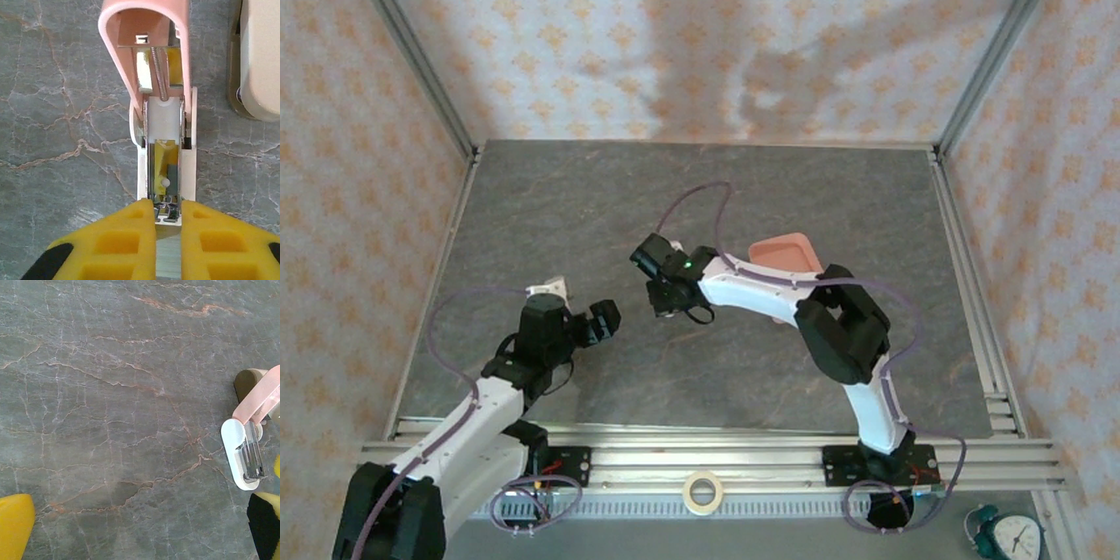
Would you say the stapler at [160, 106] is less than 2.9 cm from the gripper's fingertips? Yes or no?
No
